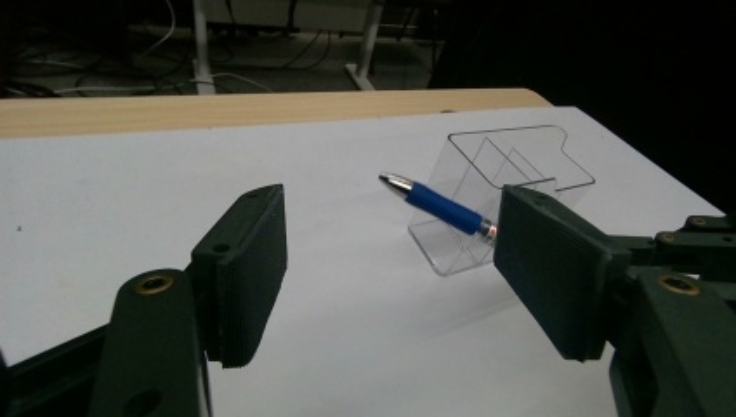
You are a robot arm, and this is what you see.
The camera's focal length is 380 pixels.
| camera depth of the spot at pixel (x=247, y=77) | 167.7 centimeters |
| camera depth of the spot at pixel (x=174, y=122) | 41.0 centimeters |
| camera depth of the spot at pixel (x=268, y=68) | 177.9 centimeters |
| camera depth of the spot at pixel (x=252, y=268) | 7.8 centimeters |
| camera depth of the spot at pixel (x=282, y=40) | 202.2 centimeters |
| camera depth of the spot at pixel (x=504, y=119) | 55.2 centimeters |
